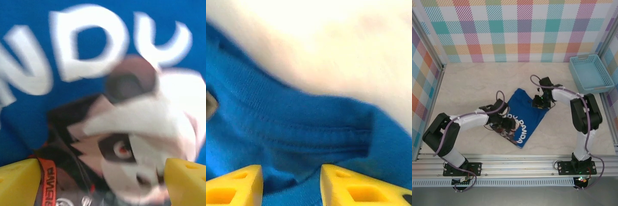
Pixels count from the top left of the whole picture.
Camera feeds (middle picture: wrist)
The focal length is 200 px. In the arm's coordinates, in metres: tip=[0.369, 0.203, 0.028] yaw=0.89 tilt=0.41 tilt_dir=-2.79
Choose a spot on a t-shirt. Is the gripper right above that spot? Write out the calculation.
T-shirt: pixel (280, 124)
Spot straight below the gripper: (291, 173)
Error right in the picture: about -0.006 m
Error up in the picture: about 0.023 m
Picture right, in the arm's axes = (cos(yaw), sin(yaw)) = (cos(0.89), sin(0.89)) = (0.629, 0.777)
Picture up, in the arm's axes = (-sin(yaw), cos(yaw)) = (-0.777, 0.629)
Move = error right * picture right + error up * picture up = -0.006 * (0.629, 0.777) + 0.023 * (-0.777, 0.629) = (-0.022, 0.010) m
Goal = tip + move = (0.369, 0.203) + (-0.022, 0.010) = (0.347, 0.213) m
Distance to move = sqrt((-0.022)^2 + 0.010^2) = 0.024 m
Lined up (within 0.02 m)? 0.024 >= 0.02, so no
